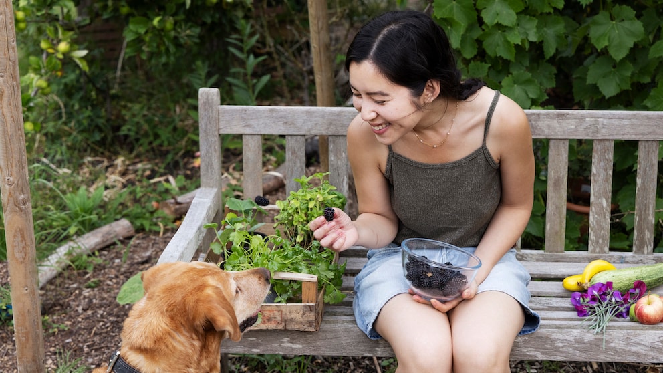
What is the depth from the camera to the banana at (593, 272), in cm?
331.6
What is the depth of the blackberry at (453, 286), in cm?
269.2
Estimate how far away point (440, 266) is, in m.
2.711
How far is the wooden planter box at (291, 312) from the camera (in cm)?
285.0
